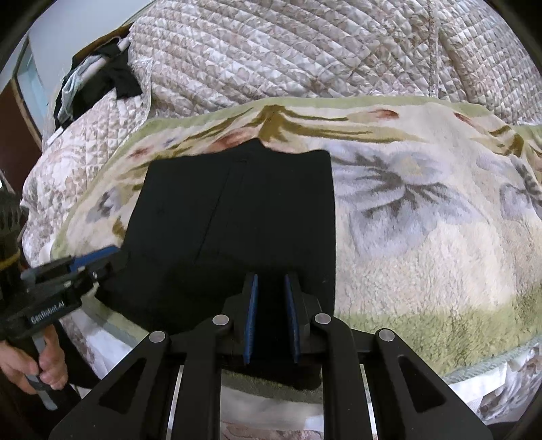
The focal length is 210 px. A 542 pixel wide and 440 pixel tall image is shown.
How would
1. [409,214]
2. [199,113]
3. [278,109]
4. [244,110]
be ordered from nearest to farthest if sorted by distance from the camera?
[409,214] → [278,109] → [244,110] → [199,113]

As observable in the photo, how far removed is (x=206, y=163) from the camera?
20.3 centimetres

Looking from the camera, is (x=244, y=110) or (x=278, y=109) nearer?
(x=278, y=109)

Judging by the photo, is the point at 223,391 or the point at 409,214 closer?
the point at 223,391

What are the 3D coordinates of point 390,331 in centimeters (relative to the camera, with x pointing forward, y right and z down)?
(6.4, 4.7, 4.1)

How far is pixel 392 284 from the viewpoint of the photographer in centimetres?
11.8

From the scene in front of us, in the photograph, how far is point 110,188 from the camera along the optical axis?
1.024 ft

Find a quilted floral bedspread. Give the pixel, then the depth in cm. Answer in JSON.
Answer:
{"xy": [305, 50], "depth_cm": 33.7}

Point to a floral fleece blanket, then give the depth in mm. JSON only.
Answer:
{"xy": [406, 219], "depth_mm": 148}

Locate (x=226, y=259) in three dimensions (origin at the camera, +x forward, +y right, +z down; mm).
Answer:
(143, -30, 23)

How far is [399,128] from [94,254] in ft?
1.374

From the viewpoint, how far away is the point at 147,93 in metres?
0.440

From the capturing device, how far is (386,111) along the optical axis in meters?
0.283

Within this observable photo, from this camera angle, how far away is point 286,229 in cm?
14.9

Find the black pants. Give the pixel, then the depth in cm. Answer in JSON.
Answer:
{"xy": [237, 209], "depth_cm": 16.4}

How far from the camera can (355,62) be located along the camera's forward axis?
1.034ft

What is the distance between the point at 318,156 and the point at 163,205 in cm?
16.1

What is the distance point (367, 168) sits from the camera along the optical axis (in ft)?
0.662

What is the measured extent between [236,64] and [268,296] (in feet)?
1.697

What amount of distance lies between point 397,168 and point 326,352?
21.0 cm
